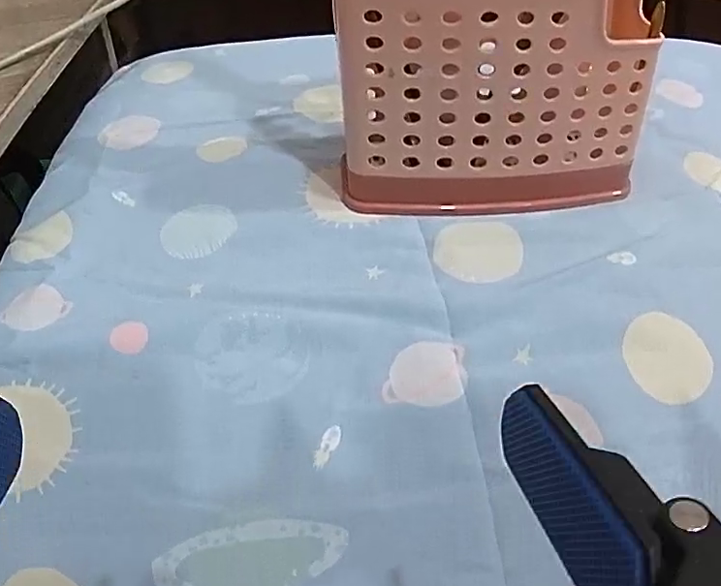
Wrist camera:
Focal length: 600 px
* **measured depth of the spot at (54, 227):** 33.7 cm
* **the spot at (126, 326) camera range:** 28.7 cm
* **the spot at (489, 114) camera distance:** 30.1 cm
